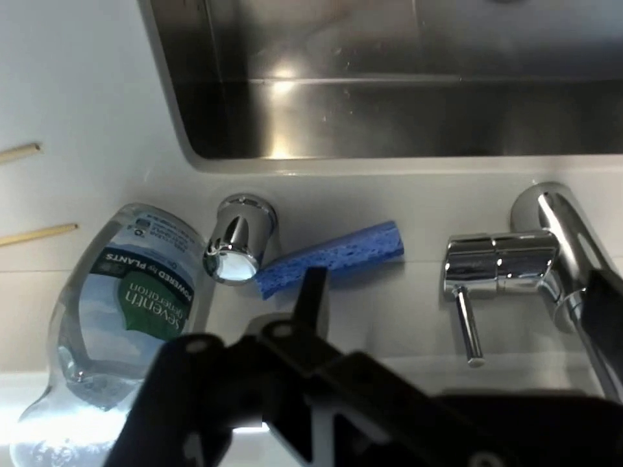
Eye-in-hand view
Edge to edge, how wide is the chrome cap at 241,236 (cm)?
4.0 centimeters

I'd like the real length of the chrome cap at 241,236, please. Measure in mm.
72 millimeters

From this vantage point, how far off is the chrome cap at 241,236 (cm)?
35.0 centimeters

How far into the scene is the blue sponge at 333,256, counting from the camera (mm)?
342 millimeters

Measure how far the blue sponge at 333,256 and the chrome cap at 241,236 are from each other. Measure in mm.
71 millimeters

